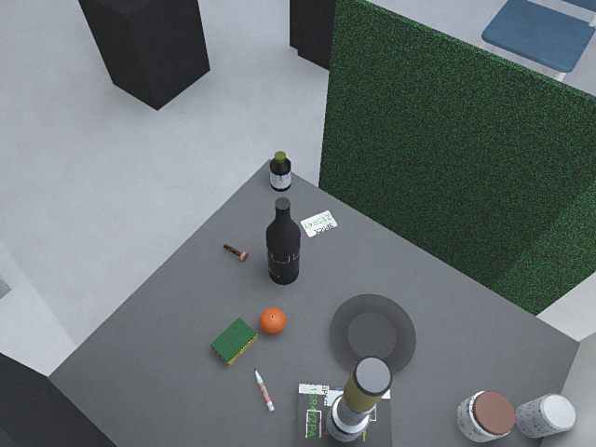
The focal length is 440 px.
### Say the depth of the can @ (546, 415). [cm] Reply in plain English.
Its depth is about 82.7 centimeters.

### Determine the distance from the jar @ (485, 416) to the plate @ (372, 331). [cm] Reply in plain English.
The distance is about 28.7 centimeters.

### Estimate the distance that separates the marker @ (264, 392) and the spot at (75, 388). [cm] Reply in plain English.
Somewhere around 41.0 centimeters.

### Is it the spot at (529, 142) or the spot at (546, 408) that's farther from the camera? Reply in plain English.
I think the spot at (529, 142).

